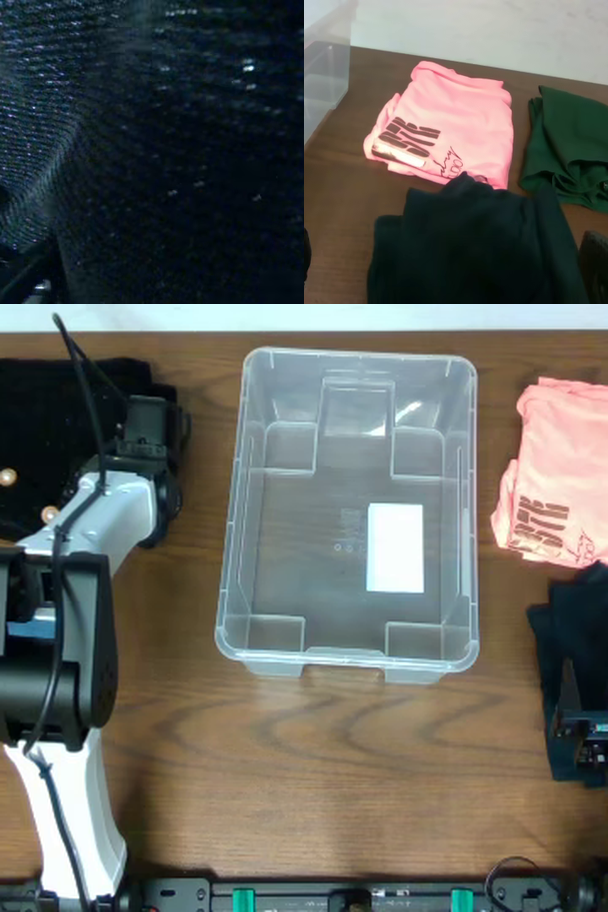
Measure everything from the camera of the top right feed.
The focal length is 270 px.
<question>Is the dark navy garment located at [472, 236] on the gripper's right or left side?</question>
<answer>right</answer>
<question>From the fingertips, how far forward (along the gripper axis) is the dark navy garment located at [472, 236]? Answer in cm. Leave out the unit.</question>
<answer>12.2</answer>
